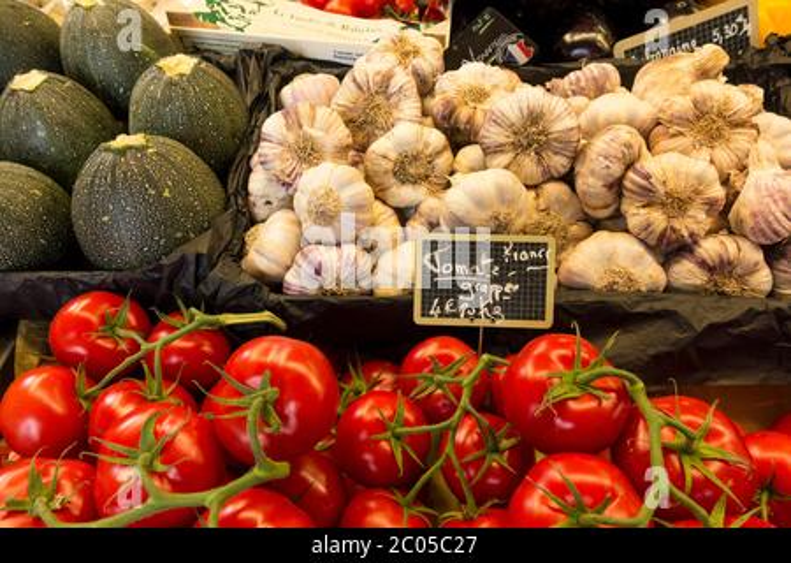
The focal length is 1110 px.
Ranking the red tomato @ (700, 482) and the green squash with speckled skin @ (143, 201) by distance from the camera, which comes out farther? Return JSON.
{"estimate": "green squash with speckled skin"}
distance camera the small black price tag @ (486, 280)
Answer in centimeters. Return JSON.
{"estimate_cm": 65.4}
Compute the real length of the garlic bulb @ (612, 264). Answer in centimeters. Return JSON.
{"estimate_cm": 6.4}
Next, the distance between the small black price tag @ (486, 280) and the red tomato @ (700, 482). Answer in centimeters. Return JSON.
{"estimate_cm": 18.1}
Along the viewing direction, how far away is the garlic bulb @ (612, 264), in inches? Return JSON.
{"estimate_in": 27.8}
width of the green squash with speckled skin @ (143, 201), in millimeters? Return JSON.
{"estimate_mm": 98}
